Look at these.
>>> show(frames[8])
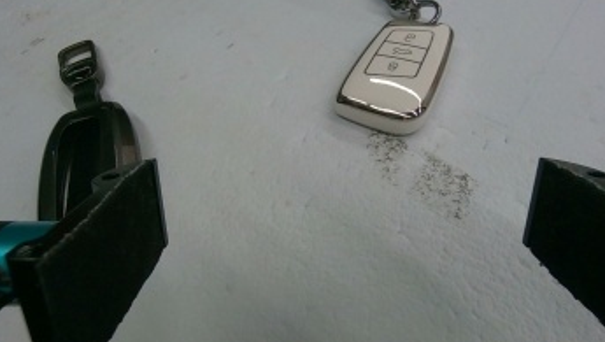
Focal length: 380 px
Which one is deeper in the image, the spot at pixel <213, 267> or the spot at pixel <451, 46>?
spot at pixel <451, 46>

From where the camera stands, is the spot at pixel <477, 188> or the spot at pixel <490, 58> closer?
spot at pixel <477, 188>

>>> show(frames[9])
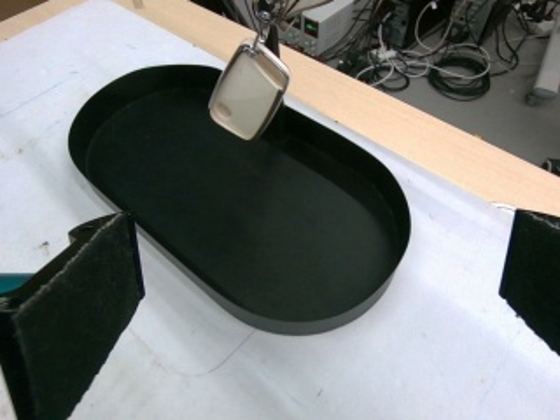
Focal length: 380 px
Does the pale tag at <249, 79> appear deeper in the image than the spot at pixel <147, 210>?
no

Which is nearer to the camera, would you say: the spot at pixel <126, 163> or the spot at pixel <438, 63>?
spot at pixel <126, 163>

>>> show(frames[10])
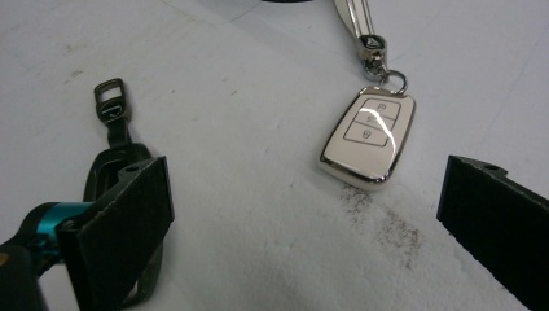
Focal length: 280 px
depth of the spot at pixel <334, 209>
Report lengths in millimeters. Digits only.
155

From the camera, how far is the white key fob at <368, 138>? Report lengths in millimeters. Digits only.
157

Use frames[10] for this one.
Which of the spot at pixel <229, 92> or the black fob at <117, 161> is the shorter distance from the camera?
black fob at <117, 161>

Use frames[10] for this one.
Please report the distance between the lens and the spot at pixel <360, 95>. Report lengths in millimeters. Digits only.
176

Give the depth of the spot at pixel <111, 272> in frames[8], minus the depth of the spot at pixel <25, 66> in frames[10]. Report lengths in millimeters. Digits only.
-151

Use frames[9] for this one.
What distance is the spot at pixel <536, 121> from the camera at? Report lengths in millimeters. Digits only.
1226

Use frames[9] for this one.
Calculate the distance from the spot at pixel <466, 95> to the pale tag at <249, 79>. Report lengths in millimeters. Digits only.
1309

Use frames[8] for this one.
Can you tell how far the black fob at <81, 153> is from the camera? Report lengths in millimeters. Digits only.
166

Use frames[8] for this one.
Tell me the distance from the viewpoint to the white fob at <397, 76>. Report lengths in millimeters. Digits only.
167

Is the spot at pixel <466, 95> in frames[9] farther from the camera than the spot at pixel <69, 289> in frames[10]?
yes

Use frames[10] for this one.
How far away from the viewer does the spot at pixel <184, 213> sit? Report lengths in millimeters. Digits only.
158

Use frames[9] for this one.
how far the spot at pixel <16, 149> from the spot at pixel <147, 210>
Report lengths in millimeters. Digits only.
154

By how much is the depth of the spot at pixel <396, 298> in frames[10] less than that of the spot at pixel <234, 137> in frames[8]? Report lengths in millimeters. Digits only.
46

